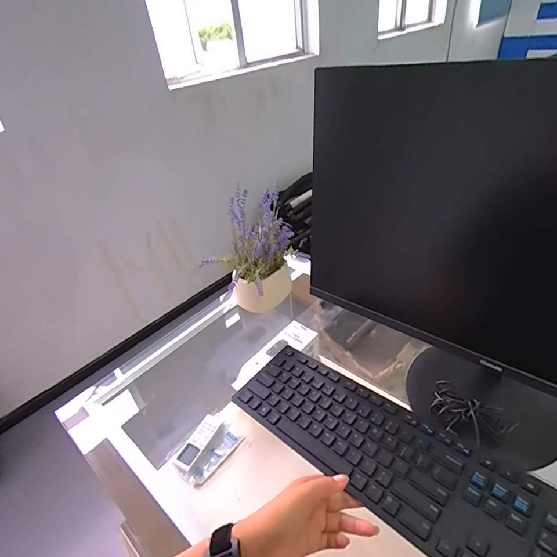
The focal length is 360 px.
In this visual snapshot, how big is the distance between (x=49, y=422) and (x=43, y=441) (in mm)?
78

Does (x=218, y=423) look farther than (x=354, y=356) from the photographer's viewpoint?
No

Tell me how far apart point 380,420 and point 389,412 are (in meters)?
0.02

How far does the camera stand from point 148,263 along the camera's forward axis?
2.15 meters

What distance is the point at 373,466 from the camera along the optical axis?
401 millimetres

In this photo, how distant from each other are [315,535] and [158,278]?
2.00 metres

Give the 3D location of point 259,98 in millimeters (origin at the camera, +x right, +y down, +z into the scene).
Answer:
(-112, -1035, 2055)

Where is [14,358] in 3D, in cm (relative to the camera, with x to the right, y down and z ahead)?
(-126.8, 38.3, 171.1)

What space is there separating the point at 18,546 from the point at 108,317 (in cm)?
106.0

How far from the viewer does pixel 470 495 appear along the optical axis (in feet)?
1.17

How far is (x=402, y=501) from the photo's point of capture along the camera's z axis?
14.45 inches

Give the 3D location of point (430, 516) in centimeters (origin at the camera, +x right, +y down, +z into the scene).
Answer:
(15.0, 23.4, 35.0)

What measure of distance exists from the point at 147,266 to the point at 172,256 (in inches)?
6.12

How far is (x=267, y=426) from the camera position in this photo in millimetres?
478

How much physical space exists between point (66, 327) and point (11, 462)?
656 mm

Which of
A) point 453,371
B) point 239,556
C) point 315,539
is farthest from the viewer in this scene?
point 453,371

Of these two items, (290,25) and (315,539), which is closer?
(315,539)

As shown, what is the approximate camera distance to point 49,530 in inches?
53.93

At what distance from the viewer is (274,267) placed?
672mm

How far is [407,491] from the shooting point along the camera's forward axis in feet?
1.23

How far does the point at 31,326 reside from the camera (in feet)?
5.71

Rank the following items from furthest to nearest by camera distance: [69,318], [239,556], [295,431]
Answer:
[69,318], [295,431], [239,556]

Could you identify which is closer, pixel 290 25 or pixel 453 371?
pixel 453 371
